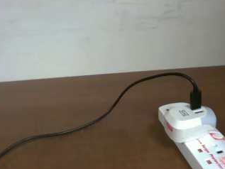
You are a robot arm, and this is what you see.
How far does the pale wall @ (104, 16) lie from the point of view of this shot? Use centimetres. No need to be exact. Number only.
57
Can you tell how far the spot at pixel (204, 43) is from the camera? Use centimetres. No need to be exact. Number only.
59
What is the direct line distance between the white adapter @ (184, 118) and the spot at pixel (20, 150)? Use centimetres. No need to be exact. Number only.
27
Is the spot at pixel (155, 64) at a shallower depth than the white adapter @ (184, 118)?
No
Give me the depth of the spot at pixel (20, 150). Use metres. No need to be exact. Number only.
0.38
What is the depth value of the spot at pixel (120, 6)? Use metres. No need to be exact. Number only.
0.56
